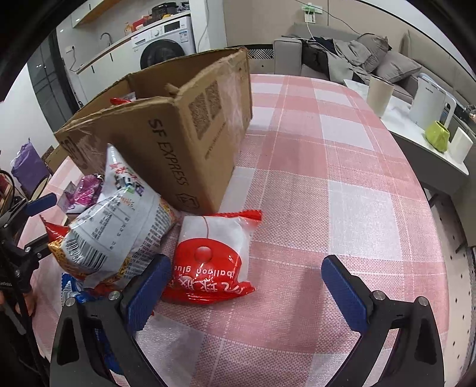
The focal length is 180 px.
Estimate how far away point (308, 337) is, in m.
0.095
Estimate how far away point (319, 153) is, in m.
0.199
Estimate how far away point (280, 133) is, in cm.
22.6
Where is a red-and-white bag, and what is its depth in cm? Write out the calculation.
Pixel: (212, 251)
Edges: (174, 252), (248, 259)
Span in pixels = √((248 - 174)² + (259 - 252)²) = 74 px
Actual span ≈ 4.9 cm
Distance from the camera = focal length × actual span / span in pixels = 180 × 4.9 / 74 = 11.9 cm
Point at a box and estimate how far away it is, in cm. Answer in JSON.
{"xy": [181, 135], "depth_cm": 8.4}
